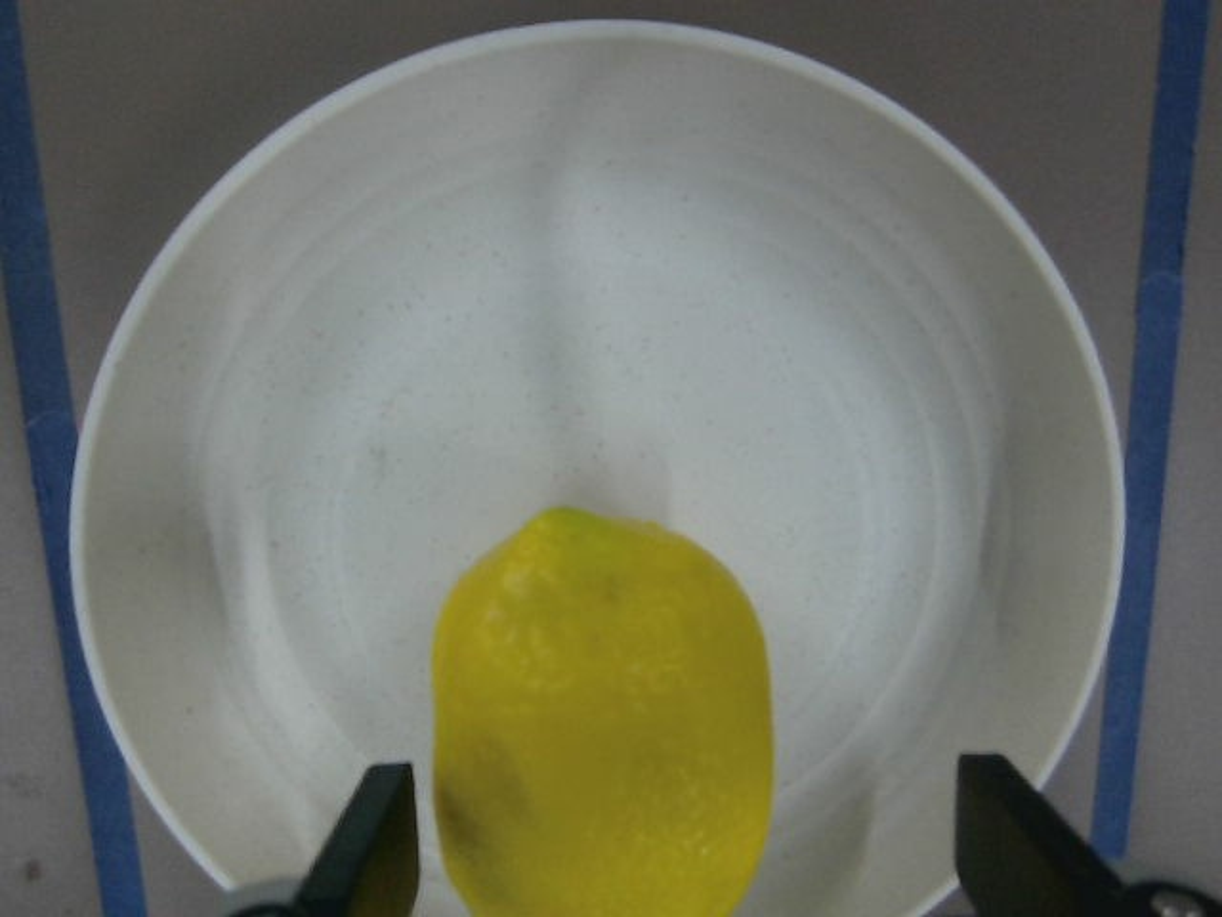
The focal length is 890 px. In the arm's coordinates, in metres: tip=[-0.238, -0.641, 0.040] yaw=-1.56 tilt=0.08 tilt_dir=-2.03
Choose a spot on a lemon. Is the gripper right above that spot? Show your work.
Lemon: at (604, 736)
Spot straight below the gripper: (680, 778)
Error right in the image ≈ -0.015 m
Error up in the image ≈ 0.019 m
Image right, in the arm's axes = (cos(yaw), sin(yaw)) = (cos(-1.56), sin(-1.56)) = (0.011, -1.000)
Image up, in the arm's axes = (-sin(yaw), cos(yaw)) = (1.000, 0.011)
Move = error right × image right + error up × image up = -0.015 × (0.011, -1.000) + 0.019 × (1.000, 0.011) = (0.019, 0.015) m
Goal = tip + move = (-0.238, -0.641) + (0.019, 0.015) = (-0.219, -0.626) m
Length of the move = √(0.019² + 0.015²) = 0.024 m
Lined up (within 0.02 m)? 0.024 ≥ 0.02, so no
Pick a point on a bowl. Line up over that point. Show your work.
Bowl: at (625, 268)
Spot straight below the gripper: (680, 778)
Error right in the image ≈ -0.006 m
Error up in the image ≈ 0.092 m
Image right, in the arm's axes = (cos(yaw), sin(yaw)) = (cos(-1.56), sin(-1.56)) = (0.011, -1.000)
Image up, in the arm's axes = (-sin(yaw), cos(yaw)) = (1.000, 0.011)
Move = error right × image right + error up × image up = -0.006 × (0.011, -1.000) + 0.092 × (1.000, 0.011) = (0.092, 0.007) m
Goal = tip + move = (-0.238, -0.641) + (0.092, 0.007) = (-0.146, -0.634) m
Length of the move = √(0.092² + 0.007²) = 0.092 m
Lined up before the move (within 0.02 m)? 0.092 ≥ 0.02, so no
